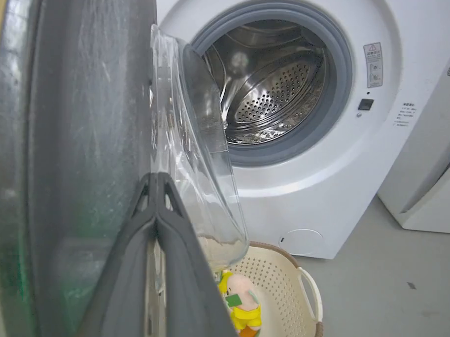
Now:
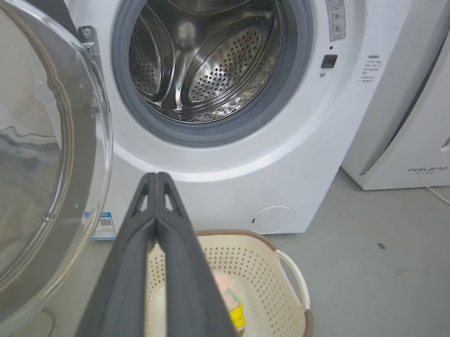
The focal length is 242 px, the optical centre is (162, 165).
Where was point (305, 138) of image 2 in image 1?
[338, 170]
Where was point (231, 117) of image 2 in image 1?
[273, 141]
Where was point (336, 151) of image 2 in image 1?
[369, 185]
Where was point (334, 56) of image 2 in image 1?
[371, 100]
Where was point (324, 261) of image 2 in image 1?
[348, 290]
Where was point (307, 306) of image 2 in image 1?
[319, 319]
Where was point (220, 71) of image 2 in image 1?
[267, 97]
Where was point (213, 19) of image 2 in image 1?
[266, 51]
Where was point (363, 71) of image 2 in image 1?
[397, 116]
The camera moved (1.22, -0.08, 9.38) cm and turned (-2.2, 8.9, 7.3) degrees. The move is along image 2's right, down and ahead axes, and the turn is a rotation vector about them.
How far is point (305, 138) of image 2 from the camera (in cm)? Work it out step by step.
In image 1: (338, 170)
Lens distortion: too large to triangulate
Depth by eye ≈ 47.8 cm
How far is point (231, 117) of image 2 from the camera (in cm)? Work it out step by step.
In image 1: (273, 141)
Lens distortion: small
Without the rotation = (273, 141) rotated by (2.2, -8.9, -7.3) degrees = (227, 122)
Shift in y = 122 - 117 = 5 px, too small to triangulate
Depth by eye ≈ 51.3 cm
